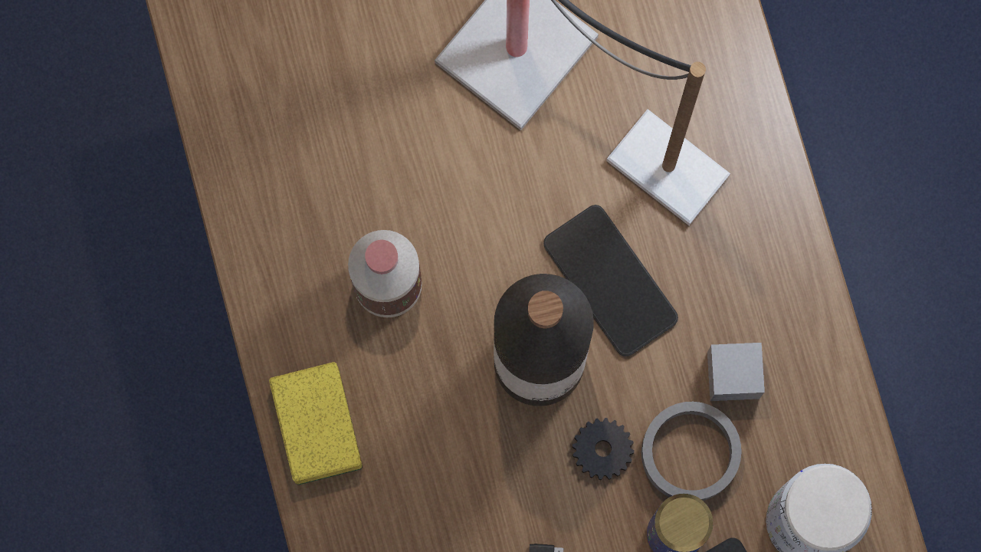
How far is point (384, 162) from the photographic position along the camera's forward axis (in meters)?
2.565

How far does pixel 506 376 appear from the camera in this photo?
242.3 centimetres

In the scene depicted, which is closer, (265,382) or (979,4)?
(265,382)

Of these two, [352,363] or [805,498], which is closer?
[805,498]

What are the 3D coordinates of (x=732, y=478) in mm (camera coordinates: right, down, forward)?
(230, 192, 2485)

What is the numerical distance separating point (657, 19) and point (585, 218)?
0.708 feet

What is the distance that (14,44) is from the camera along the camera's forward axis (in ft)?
11.273

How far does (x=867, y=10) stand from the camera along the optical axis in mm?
3443

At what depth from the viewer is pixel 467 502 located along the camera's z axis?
2.505 meters

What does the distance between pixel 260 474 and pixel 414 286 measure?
0.940 m

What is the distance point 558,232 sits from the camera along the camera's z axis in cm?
254.4

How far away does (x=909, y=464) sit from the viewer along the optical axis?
10.947ft

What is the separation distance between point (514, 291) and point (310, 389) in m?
0.290

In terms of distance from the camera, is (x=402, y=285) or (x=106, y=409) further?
(x=106, y=409)

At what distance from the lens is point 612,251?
254.0 centimetres

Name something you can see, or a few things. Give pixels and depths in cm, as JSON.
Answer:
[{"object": "bottle", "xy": [385, 273], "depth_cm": 240.3}, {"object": "jar", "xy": [819, 511], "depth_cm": 235.2}]

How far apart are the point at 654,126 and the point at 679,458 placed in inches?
12.79

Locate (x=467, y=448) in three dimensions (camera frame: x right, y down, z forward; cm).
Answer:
(-2.2, 16.6, 251.5)
